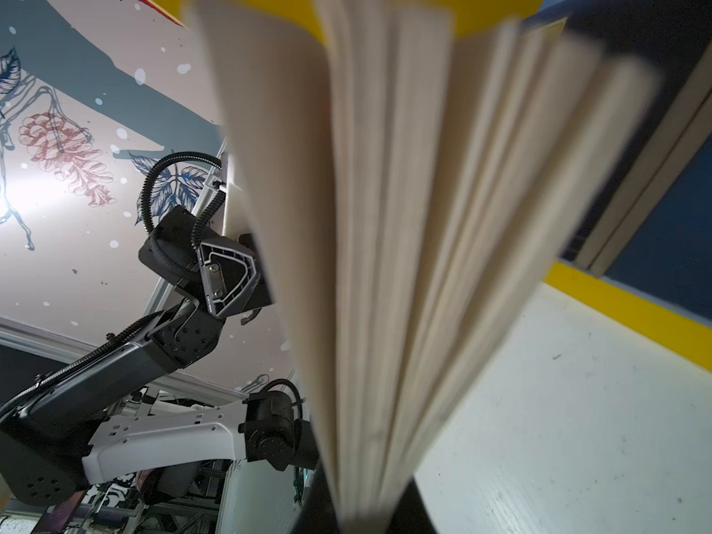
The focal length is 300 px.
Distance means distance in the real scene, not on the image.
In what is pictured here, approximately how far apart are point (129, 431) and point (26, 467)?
0.092m

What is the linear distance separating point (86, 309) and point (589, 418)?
0.890m

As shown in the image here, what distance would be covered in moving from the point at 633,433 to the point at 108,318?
89.2 centimetres

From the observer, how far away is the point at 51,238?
0.610 metres

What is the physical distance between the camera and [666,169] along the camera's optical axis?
0.116 m

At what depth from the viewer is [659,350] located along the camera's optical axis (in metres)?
0.212

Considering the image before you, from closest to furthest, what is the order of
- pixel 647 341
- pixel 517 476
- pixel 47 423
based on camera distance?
pixel 647 341 → pixel 517 476 → pixel 47 423

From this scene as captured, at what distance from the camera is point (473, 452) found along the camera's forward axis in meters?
0.299

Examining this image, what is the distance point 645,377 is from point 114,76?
2.669 ft

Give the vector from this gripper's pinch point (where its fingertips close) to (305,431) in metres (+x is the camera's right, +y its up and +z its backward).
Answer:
(-0.082, -0.202, -0.400)

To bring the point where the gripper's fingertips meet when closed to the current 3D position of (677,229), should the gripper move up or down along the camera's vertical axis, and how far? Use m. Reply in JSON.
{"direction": "up", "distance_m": 0.063}

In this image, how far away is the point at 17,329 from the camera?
64.7 cm

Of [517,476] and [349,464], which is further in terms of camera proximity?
[517,476]

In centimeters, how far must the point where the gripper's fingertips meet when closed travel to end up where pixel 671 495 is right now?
22.5

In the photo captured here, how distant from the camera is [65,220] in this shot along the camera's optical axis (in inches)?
23.74

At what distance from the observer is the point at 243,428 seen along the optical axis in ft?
1.428

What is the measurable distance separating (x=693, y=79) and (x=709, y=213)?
0.153 ft

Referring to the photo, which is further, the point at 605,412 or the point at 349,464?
the point at 605,412

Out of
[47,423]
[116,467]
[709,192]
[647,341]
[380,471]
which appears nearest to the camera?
[380,471]

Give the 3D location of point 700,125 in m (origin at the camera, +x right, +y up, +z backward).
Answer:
(0.132, 0.051, -0.112)

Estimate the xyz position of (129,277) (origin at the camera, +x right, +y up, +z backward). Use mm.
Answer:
(-492, -20, -665)

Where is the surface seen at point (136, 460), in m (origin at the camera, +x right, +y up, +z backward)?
(-0.288, -0.238, -0.405)

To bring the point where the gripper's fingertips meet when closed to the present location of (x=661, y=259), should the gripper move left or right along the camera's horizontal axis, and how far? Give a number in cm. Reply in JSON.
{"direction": "right", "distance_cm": 11.7}

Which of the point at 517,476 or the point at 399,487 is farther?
the point at 517,476

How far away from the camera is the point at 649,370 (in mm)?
212

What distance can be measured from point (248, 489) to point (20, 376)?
0.590 meters

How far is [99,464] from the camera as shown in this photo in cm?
38.8
